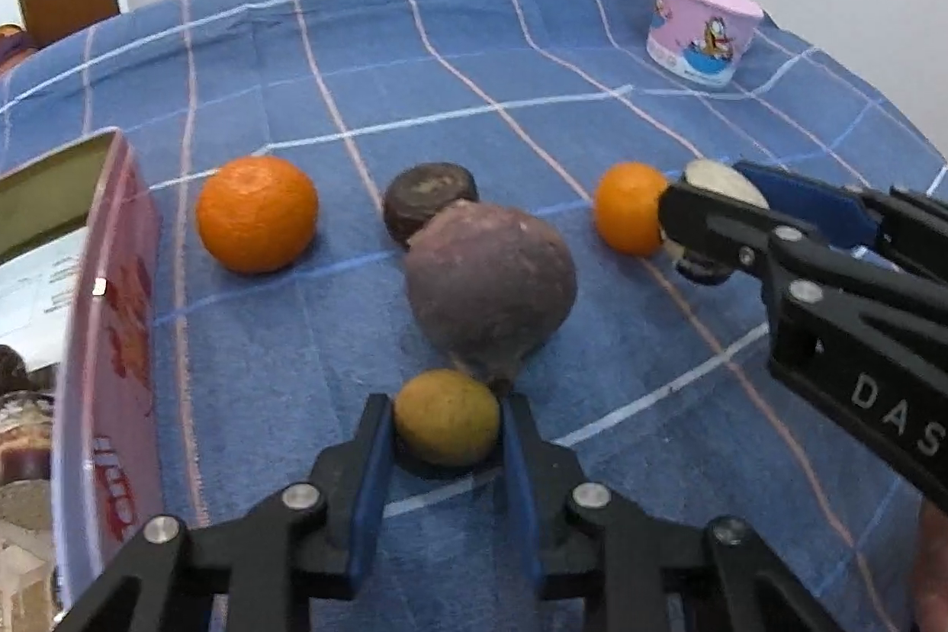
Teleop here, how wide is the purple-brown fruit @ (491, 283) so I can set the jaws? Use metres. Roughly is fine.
0.04 m
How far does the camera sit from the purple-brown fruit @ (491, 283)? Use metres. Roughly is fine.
0.12 m
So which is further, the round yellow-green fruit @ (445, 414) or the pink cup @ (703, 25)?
The pink cup
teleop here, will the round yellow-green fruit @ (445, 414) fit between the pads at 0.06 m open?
Yes
